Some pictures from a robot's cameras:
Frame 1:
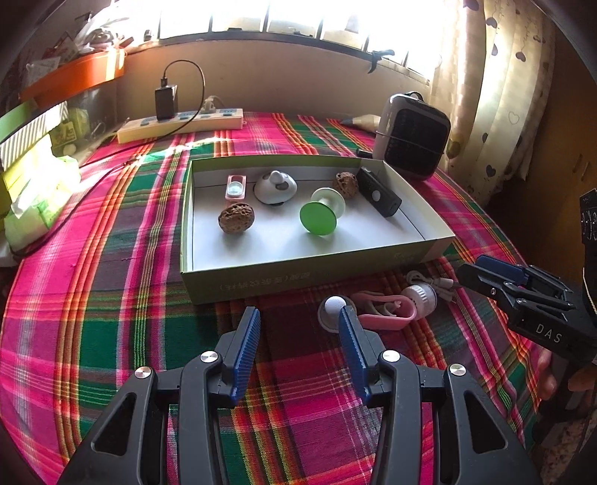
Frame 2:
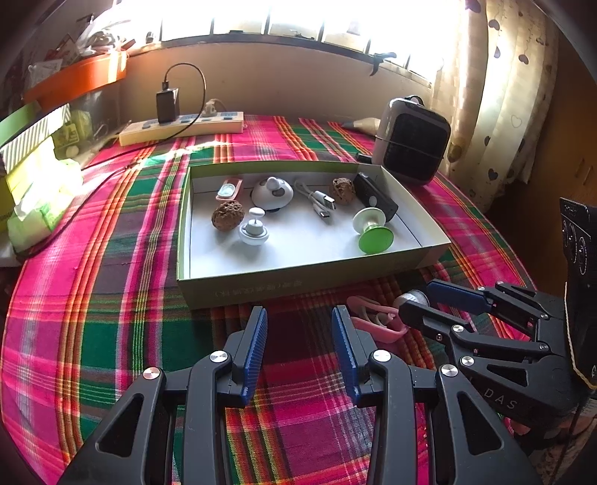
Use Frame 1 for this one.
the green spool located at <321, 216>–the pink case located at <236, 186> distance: 8 centimetres
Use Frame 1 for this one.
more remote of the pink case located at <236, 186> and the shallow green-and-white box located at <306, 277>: The pink case
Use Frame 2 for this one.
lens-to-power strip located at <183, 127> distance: 33 centimetres
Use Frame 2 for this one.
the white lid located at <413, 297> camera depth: 15 centimetres
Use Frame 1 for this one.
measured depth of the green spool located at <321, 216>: 19 centimetres
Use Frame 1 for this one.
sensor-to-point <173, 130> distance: 33 centimetres
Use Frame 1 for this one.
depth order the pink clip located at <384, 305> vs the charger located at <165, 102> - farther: The charger
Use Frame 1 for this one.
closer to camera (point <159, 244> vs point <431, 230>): Point <159, 244>
